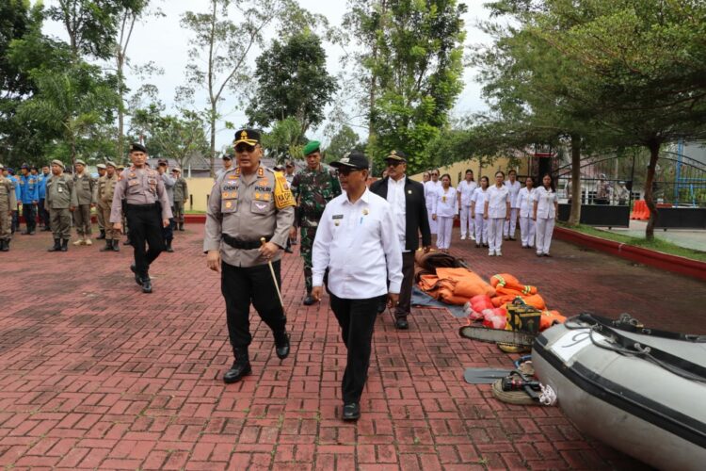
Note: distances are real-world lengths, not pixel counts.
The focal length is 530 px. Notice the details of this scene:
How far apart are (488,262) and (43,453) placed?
896 centimetres

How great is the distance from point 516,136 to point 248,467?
12.3m

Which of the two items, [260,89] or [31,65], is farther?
[260,89]

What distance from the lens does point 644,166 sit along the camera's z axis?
37.2 meters

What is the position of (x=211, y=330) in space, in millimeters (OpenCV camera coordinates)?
(-1504, 1004, 5621)

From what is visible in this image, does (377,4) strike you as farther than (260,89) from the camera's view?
No

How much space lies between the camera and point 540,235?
467 inches

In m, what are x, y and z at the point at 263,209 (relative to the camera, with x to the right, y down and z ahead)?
(-0.71, -0.20, 4.19)

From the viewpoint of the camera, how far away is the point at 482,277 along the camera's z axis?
9070mm

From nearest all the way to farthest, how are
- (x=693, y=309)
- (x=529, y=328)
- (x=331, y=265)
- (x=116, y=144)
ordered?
(x=331, y=265), (x=529, y=328), (x=693, y=309), (x=116, y=144)

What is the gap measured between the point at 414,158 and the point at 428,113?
1.42 metres

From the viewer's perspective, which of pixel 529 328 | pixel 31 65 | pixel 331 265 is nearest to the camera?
pixel 331 265

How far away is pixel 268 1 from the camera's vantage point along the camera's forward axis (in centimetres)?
2683

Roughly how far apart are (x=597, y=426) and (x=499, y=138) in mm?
11768

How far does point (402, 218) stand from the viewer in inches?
225

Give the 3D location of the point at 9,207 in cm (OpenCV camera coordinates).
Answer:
(-742, -60, 1145)

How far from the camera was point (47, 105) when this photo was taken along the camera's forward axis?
16.3 meters

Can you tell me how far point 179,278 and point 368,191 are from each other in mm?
5615

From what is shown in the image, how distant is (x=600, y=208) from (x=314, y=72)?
16964 millimetres

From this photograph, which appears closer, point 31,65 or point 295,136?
point 31,65

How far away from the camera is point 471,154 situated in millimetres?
14586

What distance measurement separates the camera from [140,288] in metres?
7.57

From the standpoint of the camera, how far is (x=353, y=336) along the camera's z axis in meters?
3.57
